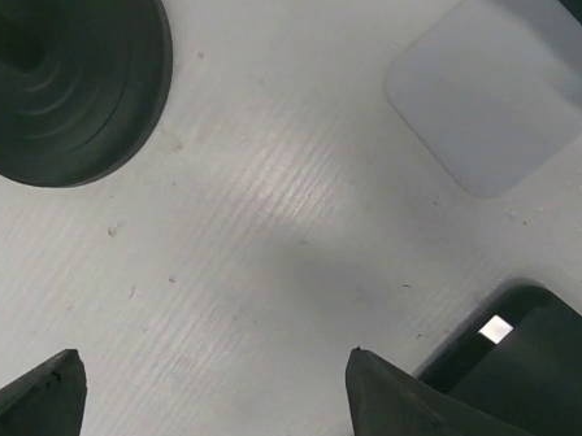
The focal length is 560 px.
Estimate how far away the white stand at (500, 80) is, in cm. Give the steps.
Real span ≈ 6.6 cm
Endpoints: (446, 17), (559, 149)
Span in the image = sqrt((559 - 446)^2 + (149 - 17)^2) = 174 px
Distance from the camera = focal length * real span / span in the image = 560 * 6.6 / 174 = 21.2 cm
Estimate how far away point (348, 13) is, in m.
0.223
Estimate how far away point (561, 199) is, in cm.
21.7
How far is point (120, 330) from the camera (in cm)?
27.0
